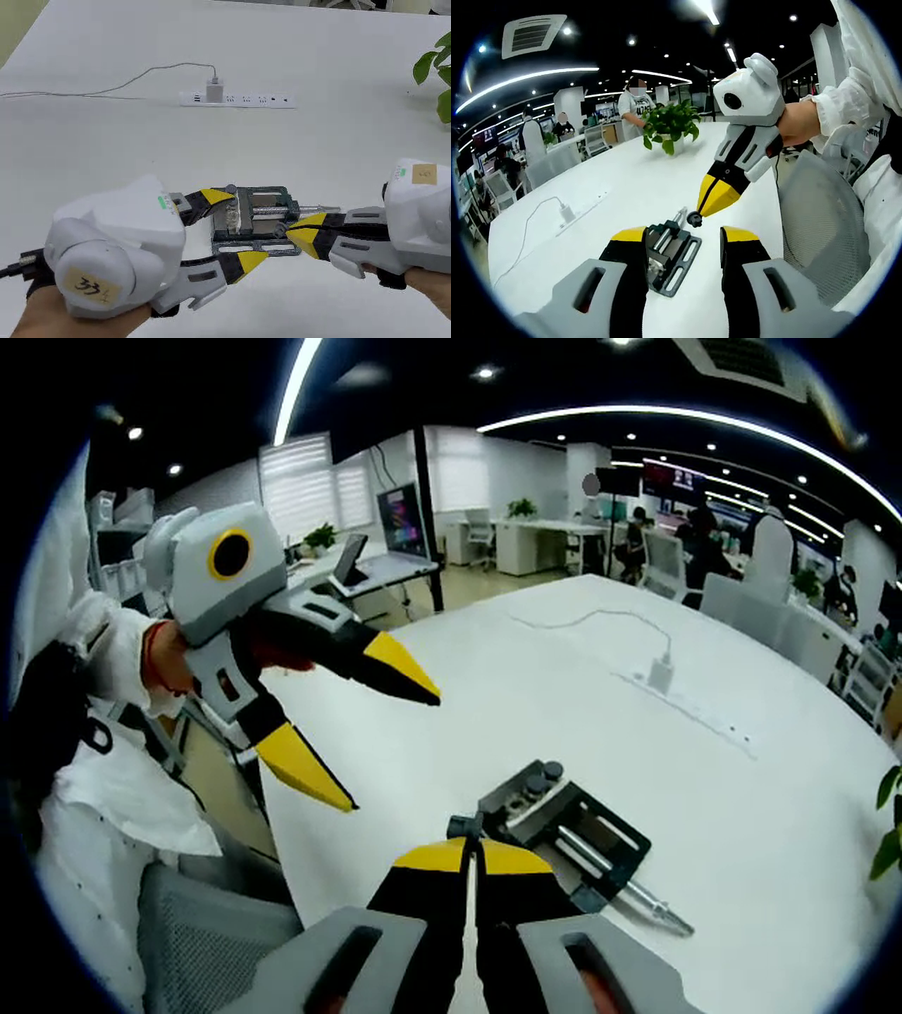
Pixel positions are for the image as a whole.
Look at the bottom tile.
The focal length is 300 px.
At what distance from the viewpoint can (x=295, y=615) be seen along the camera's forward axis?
0.486 ft

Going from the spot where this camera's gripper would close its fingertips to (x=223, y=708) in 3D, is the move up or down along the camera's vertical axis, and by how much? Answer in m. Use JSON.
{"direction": "up", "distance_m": 0.057}

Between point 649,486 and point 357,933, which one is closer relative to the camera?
point 357,933

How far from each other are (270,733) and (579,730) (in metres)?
0.361

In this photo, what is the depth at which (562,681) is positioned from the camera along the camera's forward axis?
47.2 cm

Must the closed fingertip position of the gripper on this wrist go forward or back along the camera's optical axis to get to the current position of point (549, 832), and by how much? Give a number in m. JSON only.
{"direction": "forward", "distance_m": 0.108}

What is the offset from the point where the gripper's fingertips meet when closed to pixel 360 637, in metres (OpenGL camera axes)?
(-0.060, 0.094, -0.024)

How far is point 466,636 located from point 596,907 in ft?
1.789

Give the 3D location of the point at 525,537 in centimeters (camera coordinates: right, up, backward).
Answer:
(77.7, 212.4, -347.8)

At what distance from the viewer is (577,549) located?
384.4cm

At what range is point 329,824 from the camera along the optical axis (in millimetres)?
286

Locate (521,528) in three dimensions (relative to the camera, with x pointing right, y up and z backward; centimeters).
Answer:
(70.8, 219.5, -337.8)

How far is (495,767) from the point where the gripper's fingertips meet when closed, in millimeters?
222

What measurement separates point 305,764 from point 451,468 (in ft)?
17.746

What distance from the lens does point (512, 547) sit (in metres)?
3.575

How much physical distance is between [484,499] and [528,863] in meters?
5.674

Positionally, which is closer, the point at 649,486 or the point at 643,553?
the point at 649,486

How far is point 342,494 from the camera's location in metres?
3.303

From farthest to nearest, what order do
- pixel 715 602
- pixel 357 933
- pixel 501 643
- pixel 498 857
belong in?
pixel 715 602 > pixel 501 643 > pixel 498 857 > pixel 357 933

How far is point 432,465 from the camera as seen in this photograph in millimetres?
3721

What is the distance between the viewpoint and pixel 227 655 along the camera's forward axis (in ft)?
0.398

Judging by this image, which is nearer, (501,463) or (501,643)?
(501,643)

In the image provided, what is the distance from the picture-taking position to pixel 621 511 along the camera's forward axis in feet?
9.579

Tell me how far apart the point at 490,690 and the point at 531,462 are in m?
6.300

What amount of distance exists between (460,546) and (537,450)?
3097 millimetres

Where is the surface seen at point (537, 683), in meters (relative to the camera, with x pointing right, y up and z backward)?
(0.115, 0.024, -0.471)

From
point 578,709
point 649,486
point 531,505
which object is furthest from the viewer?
point 531,505
